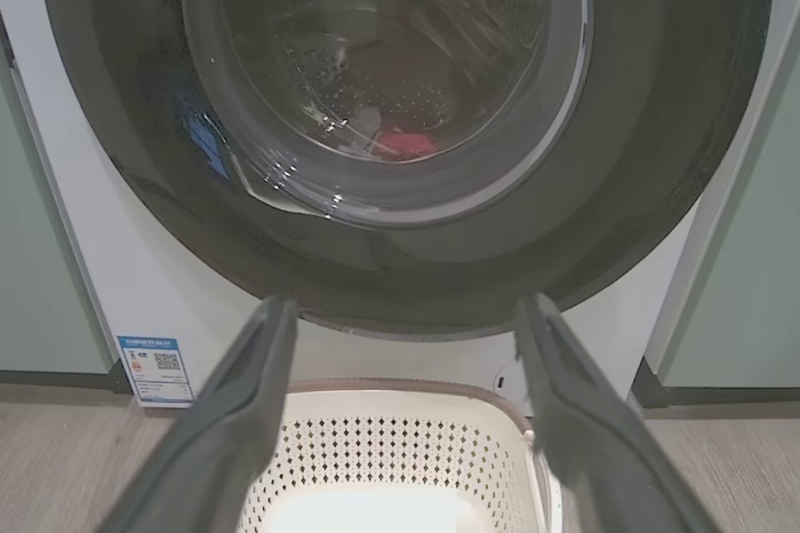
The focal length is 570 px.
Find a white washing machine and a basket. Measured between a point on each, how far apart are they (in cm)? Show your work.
White washing machine: at (385, 61), depth ≈ 47.1 cm
Basket: at (406, 472), depth ≈ 61.9 cm
Offset across the image ≈ 40.6 cm
Depth offset = 61.9 - 47.1 = 14.8 cm
Distance = √(offset across the image² + depth offset²) = √(40.6² + 14.8²) = 43.2 cm
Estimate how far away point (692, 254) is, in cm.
58.1
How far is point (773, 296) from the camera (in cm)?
59.3
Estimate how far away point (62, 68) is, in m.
0.442
